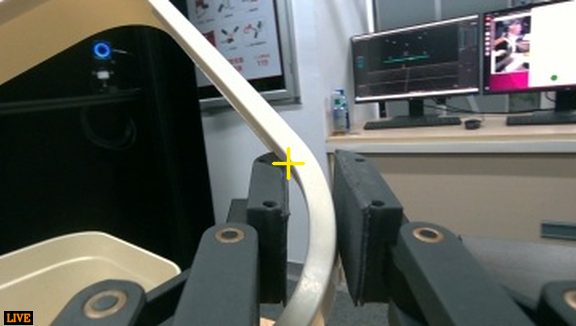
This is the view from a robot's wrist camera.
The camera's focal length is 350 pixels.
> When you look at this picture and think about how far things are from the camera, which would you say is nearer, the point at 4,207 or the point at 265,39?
point at 4,207
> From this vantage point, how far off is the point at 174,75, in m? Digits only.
1.59
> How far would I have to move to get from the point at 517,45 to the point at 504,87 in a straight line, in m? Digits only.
0.17
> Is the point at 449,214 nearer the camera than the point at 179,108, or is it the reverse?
point at 449,214
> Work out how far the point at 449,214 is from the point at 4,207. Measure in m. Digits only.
1.69
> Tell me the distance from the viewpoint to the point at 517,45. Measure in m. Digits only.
1.45
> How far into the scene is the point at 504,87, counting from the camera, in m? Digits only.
1.51
